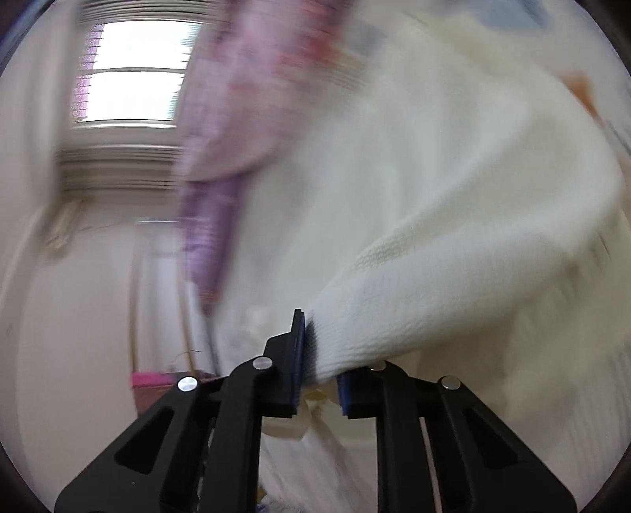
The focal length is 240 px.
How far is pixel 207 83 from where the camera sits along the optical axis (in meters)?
0.448

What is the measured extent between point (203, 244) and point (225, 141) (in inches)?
15.44

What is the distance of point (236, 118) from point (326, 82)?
0.237 meters

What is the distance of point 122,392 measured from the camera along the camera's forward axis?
50.48 inches

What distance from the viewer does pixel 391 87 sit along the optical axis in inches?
8.83

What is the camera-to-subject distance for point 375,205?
25.5cm

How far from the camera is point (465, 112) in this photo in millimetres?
158

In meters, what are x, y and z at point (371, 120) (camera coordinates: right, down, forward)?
(0.066, -0.178, 0.256)

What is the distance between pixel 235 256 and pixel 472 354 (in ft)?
2.037

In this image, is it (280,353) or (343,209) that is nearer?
(280,353)

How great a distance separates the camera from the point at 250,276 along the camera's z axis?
0.573 metres

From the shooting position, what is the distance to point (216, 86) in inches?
17.10

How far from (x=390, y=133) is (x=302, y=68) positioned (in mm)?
258

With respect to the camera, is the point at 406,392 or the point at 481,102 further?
the point at 481,102

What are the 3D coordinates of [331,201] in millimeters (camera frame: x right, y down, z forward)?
(19, -88, 323)

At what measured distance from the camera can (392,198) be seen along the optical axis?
9.21 inches

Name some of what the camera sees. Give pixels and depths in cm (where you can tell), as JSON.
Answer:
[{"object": "purple cloth", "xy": [233, 118], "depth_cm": 45.9}, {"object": "bright window", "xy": [130, 71]}]

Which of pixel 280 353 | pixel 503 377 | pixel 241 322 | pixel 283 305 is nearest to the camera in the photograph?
pixel 280 353
